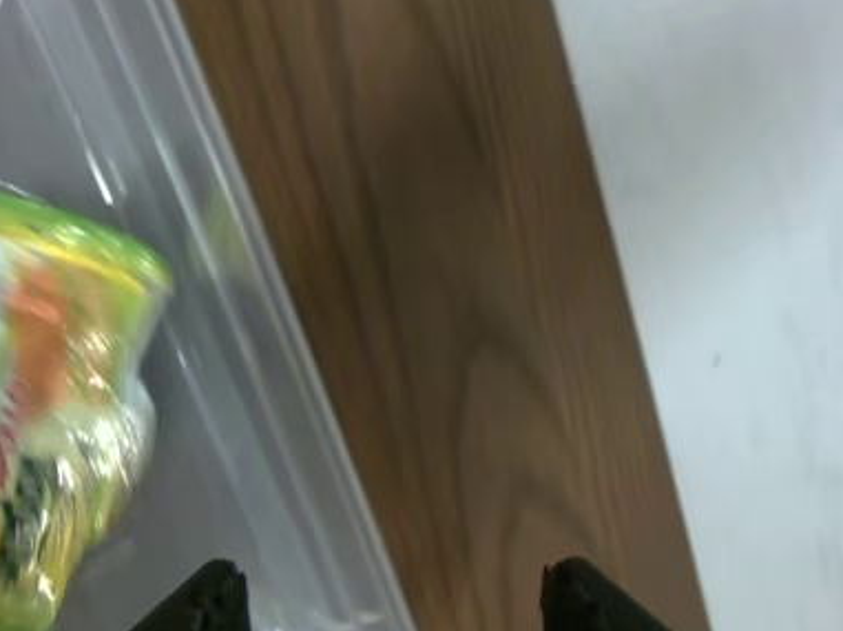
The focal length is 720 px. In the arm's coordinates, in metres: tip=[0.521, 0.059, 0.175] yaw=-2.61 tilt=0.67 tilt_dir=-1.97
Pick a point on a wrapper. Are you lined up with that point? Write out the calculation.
Wrapper: at (47, 419)
Spot straight below the gripper: (121, 415)
Gap right in the picture ≈ -0.021 m
Gap up in the picture ≈ 0.001 m
Picture right, in the arm's axes = (cos(yaw), sin(yaw)) = (cos(-2.61), sin(-2.61)) = (-0.862, -0.507)
Picture up, in the arm's axes = (-sin(yaw), cos(yaw)) = (0.507, -0.862)
Move = gap right × picture right + gap up × picture up = -0.021 × (-0.862, -0.507) + 0.001 × (0.507, -0.862) = (0.019, 0.010) m
Goal = tip + move = (0.521, 0.059) + (0.019, 0.010) = (0.540, 0.069) m
Length of the move = √(0.019² + 0.010²) = 0.021 m
Lined up (within 0.02 m)? 0.021 ≥ 0.02, so no
